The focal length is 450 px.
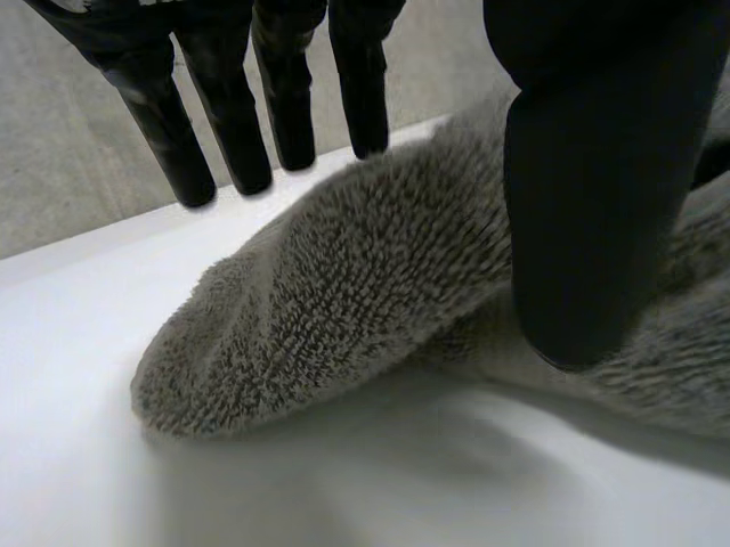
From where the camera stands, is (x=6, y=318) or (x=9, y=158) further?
(x=9, y=158)

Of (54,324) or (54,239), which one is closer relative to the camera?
(54,324)

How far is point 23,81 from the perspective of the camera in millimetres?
488

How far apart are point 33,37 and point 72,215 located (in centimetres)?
19.7

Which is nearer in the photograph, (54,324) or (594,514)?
(594,514)

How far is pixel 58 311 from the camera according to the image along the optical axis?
1.036 ft

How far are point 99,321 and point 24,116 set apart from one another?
365mm

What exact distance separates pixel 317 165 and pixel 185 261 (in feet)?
1.22

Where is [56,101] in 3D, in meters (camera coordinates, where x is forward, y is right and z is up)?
(0.510, -0.356, 0.202)

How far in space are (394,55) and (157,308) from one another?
67.2cm

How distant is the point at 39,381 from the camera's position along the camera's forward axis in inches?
9.07

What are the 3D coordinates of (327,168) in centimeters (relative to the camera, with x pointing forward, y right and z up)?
(67.7, -5.8, 16.5)

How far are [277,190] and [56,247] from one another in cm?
26.7

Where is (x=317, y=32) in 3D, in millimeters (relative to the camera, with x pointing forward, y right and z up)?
(686, -75, 378)

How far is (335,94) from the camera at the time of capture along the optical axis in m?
0.73

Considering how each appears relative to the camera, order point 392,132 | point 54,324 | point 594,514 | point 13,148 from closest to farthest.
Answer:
point 594,514 < point 54,324 < point 13,148 < point 392,132

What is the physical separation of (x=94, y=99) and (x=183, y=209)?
0.529 feet

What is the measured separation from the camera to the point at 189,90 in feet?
1.94

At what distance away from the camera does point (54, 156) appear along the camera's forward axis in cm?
52.0

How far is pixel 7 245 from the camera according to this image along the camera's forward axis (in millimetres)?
511

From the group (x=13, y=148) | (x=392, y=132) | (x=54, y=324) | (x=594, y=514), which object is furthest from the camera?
(x=392, y=132)

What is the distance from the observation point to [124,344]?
25.0cm

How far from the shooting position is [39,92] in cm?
49.9
